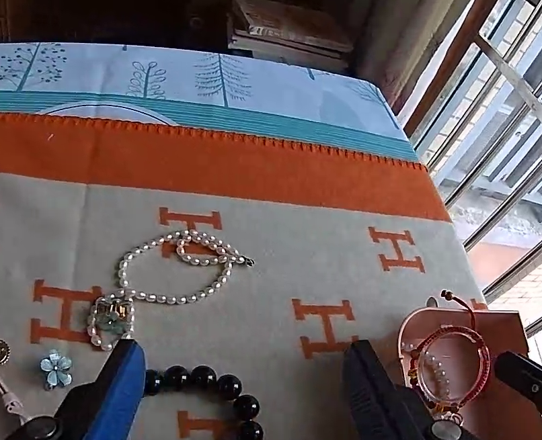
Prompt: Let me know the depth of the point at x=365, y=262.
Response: 32.5 cm

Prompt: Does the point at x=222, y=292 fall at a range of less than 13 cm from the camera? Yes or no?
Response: no

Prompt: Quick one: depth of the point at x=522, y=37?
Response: 66.6 cm

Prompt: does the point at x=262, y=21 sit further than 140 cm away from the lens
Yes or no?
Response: no

